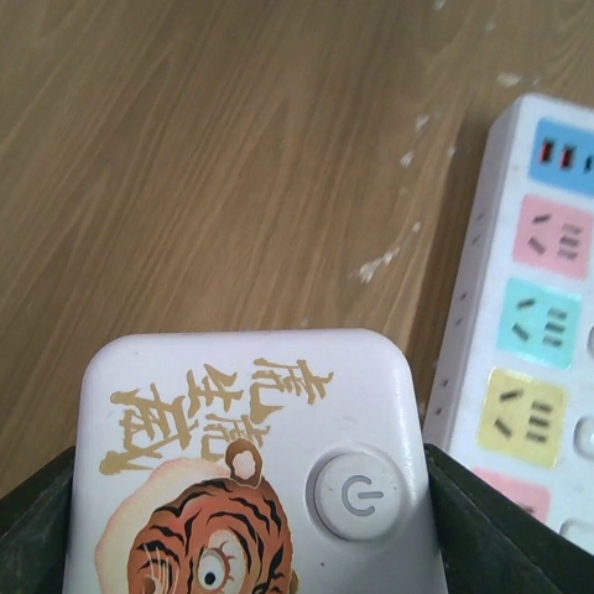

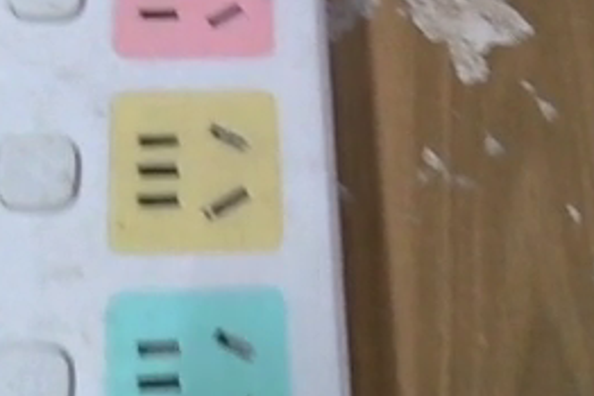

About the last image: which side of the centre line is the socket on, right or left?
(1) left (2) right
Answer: 1
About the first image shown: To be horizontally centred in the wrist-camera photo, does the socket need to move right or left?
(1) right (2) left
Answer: 2
